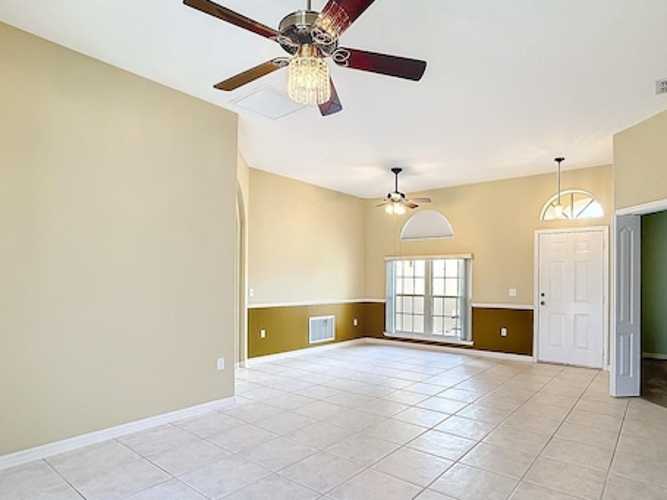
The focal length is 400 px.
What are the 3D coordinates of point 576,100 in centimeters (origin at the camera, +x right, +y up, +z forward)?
(233, 141, 376)

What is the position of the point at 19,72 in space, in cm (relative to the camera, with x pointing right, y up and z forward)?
(-221, 124, 319)

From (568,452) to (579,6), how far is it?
310 centimetres

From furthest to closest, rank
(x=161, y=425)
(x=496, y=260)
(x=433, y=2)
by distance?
(x=496, y=260) > (x=161, y=425) > (x=433, y=2)

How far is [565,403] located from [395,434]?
2093 millimetres

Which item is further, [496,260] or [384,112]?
[496,260]

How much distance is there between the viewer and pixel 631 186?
4263mm

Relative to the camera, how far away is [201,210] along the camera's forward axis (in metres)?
4.14

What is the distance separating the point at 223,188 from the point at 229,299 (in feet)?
3.79

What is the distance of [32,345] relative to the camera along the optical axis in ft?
10.2

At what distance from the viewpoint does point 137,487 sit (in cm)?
261

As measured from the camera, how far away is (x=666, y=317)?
642 centimetres

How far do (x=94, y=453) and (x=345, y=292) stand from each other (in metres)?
5.45

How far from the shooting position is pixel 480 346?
272 inches

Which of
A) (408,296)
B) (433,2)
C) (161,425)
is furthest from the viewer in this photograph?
(408,296)

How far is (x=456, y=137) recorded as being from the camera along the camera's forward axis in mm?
4858

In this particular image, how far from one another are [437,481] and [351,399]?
194 cm

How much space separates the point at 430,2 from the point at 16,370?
12.3 feet

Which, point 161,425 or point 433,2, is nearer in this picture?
point 433,2

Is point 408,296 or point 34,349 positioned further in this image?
point 408,296

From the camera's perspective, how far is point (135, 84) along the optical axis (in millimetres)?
3754

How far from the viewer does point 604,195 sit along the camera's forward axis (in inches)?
227

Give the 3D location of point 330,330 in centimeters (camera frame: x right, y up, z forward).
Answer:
(-2, -159, 779)
